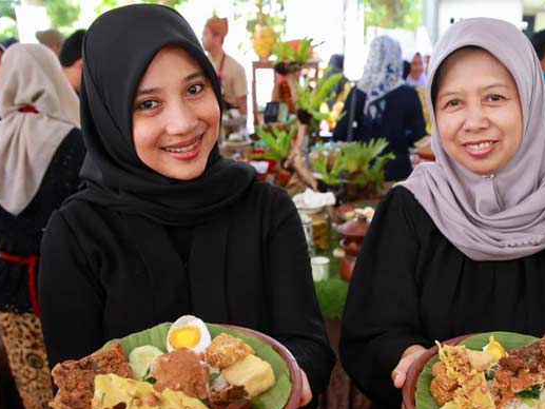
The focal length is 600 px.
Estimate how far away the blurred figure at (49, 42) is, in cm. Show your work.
Edge pixels: (36, 32), (60, 49)
Real size ≈ 26.6 cm
Size in the image = √((60 - 36)² + (49 - 32)²) = 29 px
Depth = focal length · real size / size in the image = 600 · 26.6 / 29 = 550.3 cm
